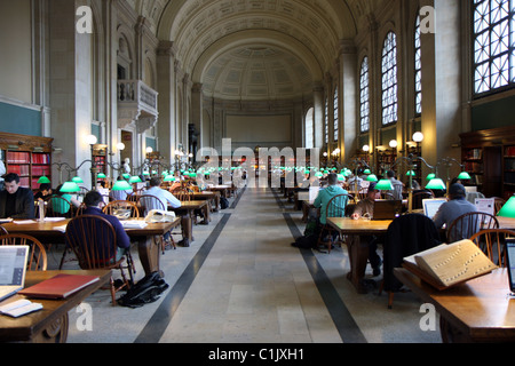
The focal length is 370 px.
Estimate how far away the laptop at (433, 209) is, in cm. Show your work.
Endpoints: (422, 200), (446, 200)
True span ≈ 31.9 cm
Apparent span = 446 - 422 = 24 px
Distance = focal length * true span / apparent span = 370 * 31.9 / 24 = 491.8 cm
